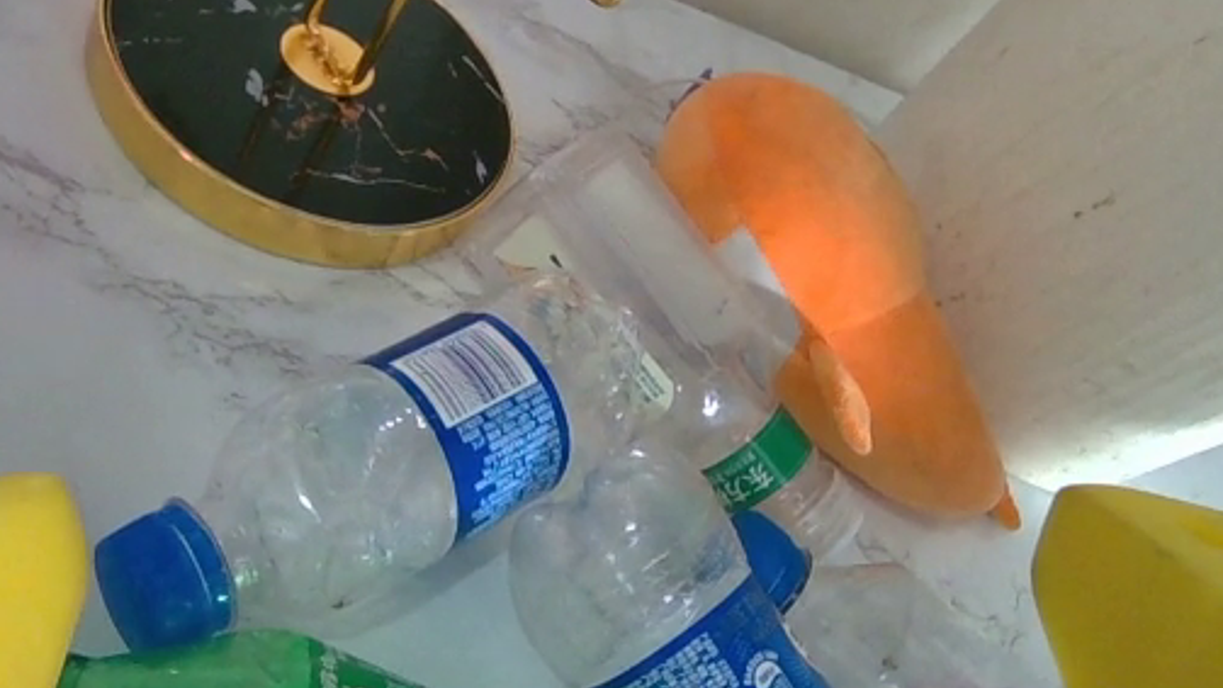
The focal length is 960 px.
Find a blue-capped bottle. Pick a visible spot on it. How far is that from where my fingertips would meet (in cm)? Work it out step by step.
Where the fingertips would meet: at (558, 531), depth ~ 9.5 cm
Blue-capped bottle: at (397, 455), depth ~ 22.4 cm
Forward = object depth - fingertip depth = 22.4 - 9.5 = 12.9 cm
Right of the fingertips ~ -3.6 cm
Down from the fingertips ~ 2.2 cm
Straight-line distance = sqrt(forward**2 + right**2 + down**2) = sqrt(12.9**2 + (-3.6)**2 + 2.2**2) = 13.6 cm
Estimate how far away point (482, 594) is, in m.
0.272
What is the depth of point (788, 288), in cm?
34.4
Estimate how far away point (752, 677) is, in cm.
23.3
